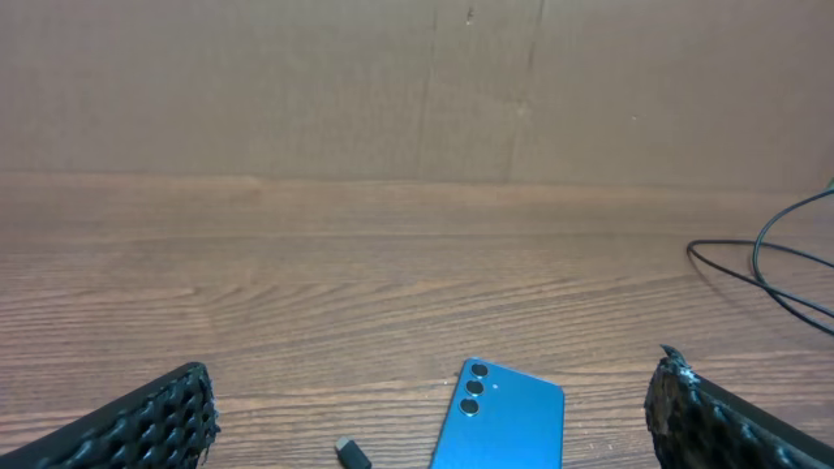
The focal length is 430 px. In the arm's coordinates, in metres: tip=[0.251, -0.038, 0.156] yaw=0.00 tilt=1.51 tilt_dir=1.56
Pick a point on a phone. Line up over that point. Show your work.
Phone: at (504, 416)
Going straight down, the gripper lands: below the image
Offset right in the image ≈ 0.079 m
Offset up in the image ≈ 0.118 m
Image right, in the arm's axes = (cos(yaw), sin(yaw)) = (cos(0.00), sin(0.00)) = (1.000, 0.000)
Image up, in the arm's axes = (-sin(yaw), cos(yaw)) = (0.000, 1.000)
Move = offset right × image right + offset up × image up = 0.079 × (1.000, 0.000) + 0.118 × (0.000, 1.000) = (0.079, 0.118) m
Target = tip + move = (0.251, -0.038) + (0.079, 0.118) = (0.330, 0.080) m
Length of the move = √(0.079² + 0.118²) = 0.142 m
Lined up to begin with (within 0.02 m)? 0.142 ≥ 0.02, so no
